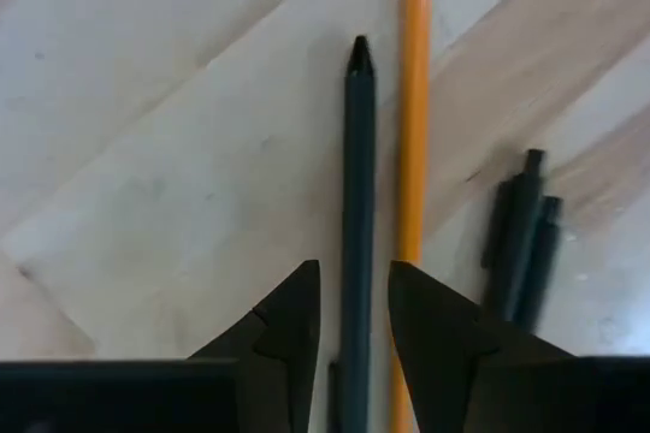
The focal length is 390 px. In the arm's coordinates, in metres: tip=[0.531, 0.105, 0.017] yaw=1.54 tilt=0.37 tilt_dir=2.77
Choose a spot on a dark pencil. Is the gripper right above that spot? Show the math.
Dark pencil: pixel (359, 205)
Going straight down, the gripper lands at: (352, 273)
Error right in the picture ≈ 0.001 m
Error up in the picture ≈ 0.021 m
Picture right, in the arm's axes = (cos(yaw), sin(yaw)) = (cos(1.54), sin(1.54)) = (0.031, 1.000)
Picture up, in the arm's axes = (-sin(yaw), cos(yaw)) = (-1.000, 0.031)
Move = error right × picture right + error up × picture up = 0.001 × (0.031, 1.000) + 0.021 × (-1.000, 0.031) = (-0.021, 0.002) m
Target = tip + move = (0.531, 0.105) + (-0.021, 0.002) = (0.510, 0.107) m
Distance to move = √((-0.021)² + 0.002²) = 0.021 m
Lined up (within 0.02 m)? 0.021 ≥ 0.02, so no
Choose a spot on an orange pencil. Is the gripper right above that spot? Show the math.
Orange pencil: pixel (413, 156)
Going straight down, the gripper lands at: (352, 273)
Error right in the picture ≈ 0.019 m
Error up in the picture ≈ 0.037 m
Picture right, in the arm's axes = (cos(yaw), sin(yaw)) = (cos(1.54), sin(1.54)) = (0.031, 1.000)
Picture up, in the arm's axes = (-sin(yaw), cos(yaw)) = (-1.000, 0.031)
Move = error right × picture right + error up × picture up = 0.019 × (0.031, 1.000) + 0.037 × (-1.000, 0.031) = (-0.036, 0.020) m
Target = tip + move = (0.531, 0.105) + (-0.036, 0.020) = (0.495, 0.125) m
Distance to move = √((-0.036)² + 0.020²) = 0.041 m
Lined up (within 0.02 m)? 0.041 ≥ 0.02, so no
